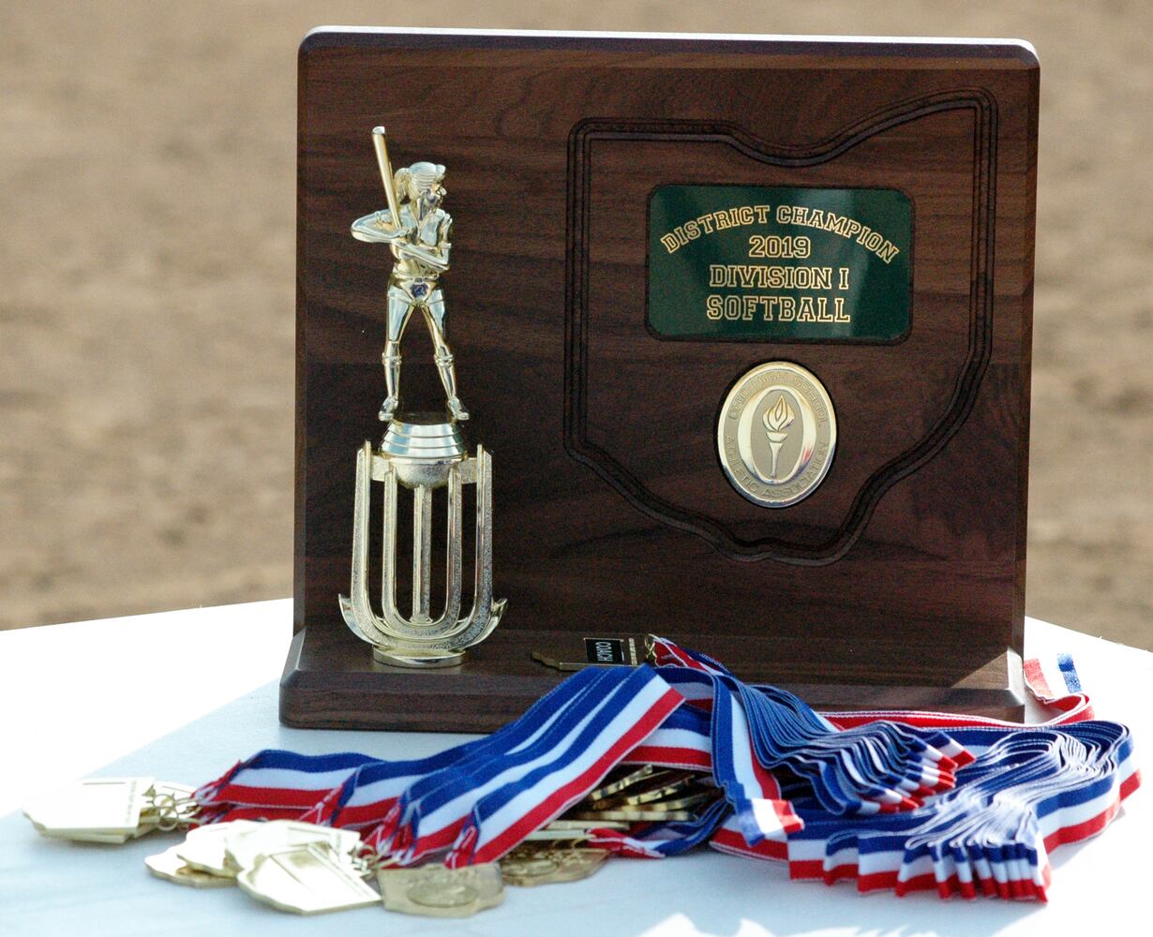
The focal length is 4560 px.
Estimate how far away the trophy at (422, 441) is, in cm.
190.9
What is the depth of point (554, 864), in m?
1.74
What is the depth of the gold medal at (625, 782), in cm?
177.2
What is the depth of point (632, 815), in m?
1.77
